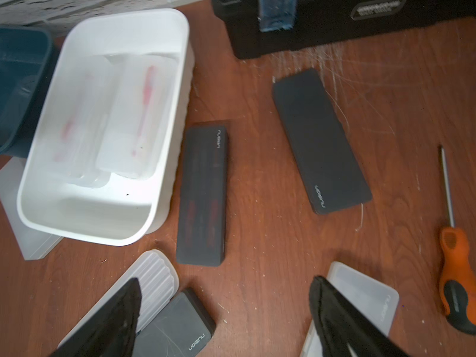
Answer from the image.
Relative to the hand, does the orange-handled screwdriver seen at x=459, y=278 fall on the left or right?

Right.

How far must you still advance to be level with the orange-handled screwdriver seen at x=459, y=278?

8.6 centimetres.

